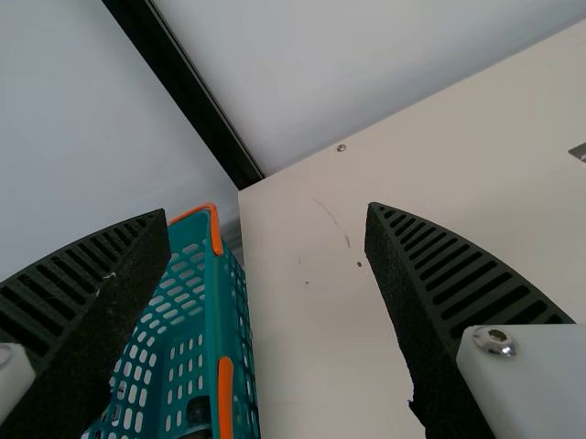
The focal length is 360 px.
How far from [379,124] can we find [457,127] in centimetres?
10.8

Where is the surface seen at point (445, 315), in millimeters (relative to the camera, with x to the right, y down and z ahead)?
(33, 22, 77)

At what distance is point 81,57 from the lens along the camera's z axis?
44.1 centimetres

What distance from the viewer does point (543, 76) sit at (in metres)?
0.44

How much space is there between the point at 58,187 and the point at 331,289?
0.46m

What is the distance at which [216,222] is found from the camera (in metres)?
0.41

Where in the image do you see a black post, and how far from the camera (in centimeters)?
(197, 96), 45.3 centimeters

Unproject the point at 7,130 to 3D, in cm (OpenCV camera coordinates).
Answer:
(-38.9, -11.4, 48.2)

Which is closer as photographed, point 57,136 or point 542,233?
point 542,233

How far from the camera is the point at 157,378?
1.779ft

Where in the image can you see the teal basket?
[237, 338]

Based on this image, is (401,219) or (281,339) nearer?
(401,219)

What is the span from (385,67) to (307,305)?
365 millimetres

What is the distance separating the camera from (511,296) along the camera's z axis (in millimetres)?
77

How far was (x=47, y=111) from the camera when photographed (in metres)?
0.47

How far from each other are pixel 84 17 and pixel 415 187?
433 mm

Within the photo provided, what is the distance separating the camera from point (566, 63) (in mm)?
436

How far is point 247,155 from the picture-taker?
1.737ft

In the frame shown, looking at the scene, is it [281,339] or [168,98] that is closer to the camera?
[281,339]
